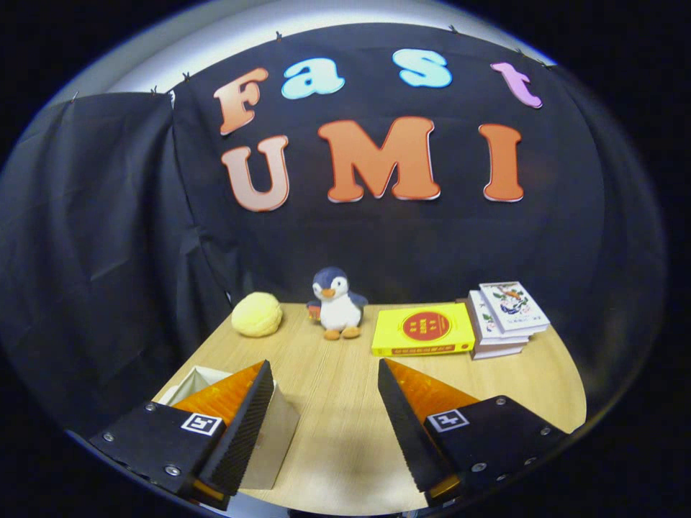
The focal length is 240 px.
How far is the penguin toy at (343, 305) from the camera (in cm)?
70.4
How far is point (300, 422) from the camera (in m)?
0.400
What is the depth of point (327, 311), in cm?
66.9
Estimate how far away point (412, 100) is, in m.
0.543
